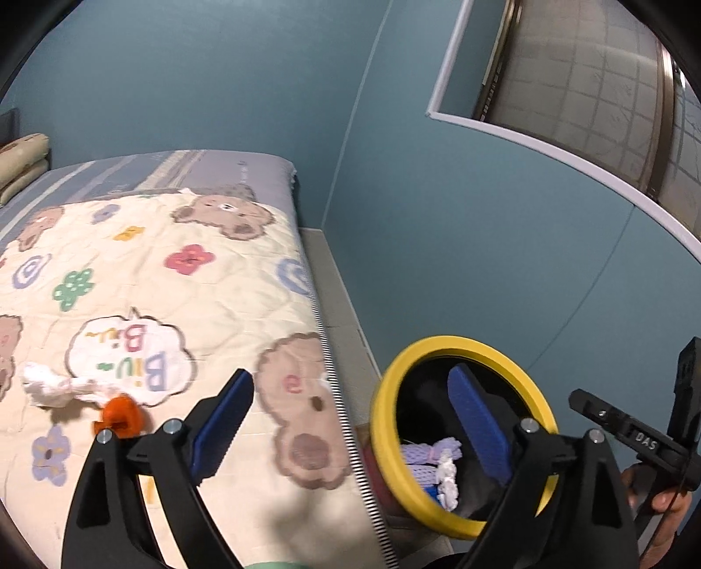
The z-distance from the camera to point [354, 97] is 1235 mm.
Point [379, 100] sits 1006 mm from the camera.
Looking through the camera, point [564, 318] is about 348 mm away.
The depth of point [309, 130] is 1317 mm.
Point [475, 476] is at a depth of 334 mm.
